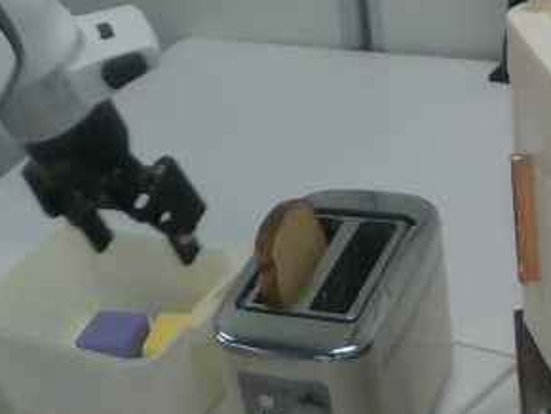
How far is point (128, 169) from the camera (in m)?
0.858
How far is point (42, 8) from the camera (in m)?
0.761
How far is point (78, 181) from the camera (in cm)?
84.5
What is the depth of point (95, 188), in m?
0.886
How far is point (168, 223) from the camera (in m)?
0.882
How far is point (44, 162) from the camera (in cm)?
83.8
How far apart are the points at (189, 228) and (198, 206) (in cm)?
2.0
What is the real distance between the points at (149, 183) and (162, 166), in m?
0.017
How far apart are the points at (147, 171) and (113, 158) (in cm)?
2.8
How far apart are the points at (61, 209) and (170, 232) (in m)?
0.113
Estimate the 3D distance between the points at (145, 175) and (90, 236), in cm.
12.5
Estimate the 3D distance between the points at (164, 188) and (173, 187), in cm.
1.2
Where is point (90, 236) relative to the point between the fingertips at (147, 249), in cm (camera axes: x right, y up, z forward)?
-4.7, 1.1, 0.9
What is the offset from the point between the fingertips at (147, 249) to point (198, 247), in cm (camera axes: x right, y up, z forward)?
4.0, 0.1, -4.0
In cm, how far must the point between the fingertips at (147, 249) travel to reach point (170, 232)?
7.0
